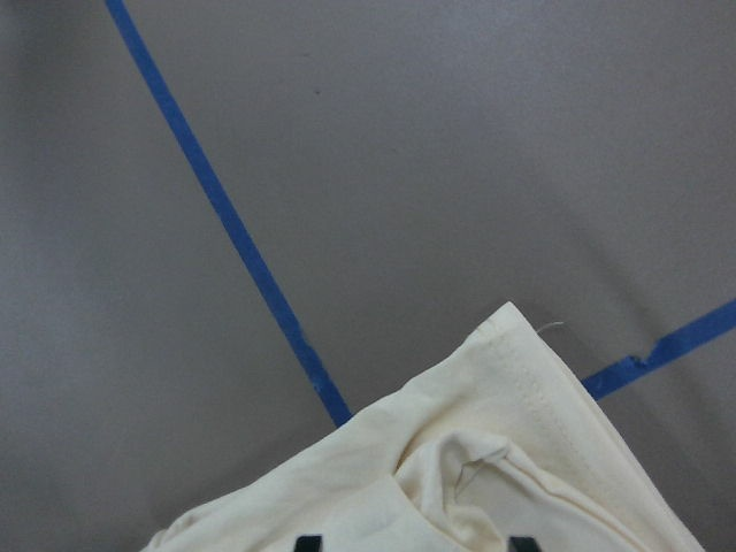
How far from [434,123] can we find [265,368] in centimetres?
14.6

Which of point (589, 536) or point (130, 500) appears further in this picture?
point (130, 500)

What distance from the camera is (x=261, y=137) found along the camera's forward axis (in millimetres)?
275

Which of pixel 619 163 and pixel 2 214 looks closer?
pixel 619 163

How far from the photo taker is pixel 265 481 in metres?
0.249

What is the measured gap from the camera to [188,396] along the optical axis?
10.99 inches

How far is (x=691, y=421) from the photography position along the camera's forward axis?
0.215 m

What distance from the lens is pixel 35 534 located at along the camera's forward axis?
302 millimetres

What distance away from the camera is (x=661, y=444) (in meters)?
0.218

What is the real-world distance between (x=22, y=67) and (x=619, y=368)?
1.211 feet

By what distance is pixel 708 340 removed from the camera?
21.5 cm

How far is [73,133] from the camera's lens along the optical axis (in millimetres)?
308

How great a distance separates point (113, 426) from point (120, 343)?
0.149 ft

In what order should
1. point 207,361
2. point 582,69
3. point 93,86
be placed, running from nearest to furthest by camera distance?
point 582,69, point 207,361, point 93,86

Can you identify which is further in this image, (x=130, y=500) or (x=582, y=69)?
(x=130, y=500)

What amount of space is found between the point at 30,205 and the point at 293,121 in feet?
0.566

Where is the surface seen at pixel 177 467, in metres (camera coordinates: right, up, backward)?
(-0.101, -0.101, -0.279)

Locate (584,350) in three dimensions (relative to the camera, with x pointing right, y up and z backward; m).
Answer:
(0.092, -0.032, -0.227)

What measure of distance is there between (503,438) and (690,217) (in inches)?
4.69

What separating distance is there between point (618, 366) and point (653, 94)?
0.380 ft

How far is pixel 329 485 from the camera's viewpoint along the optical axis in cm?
23.9

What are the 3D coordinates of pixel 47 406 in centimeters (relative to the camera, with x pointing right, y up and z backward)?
(-18.4, -7.6, -30.4)

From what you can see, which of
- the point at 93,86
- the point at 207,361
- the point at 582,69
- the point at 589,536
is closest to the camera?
the point at 589,536
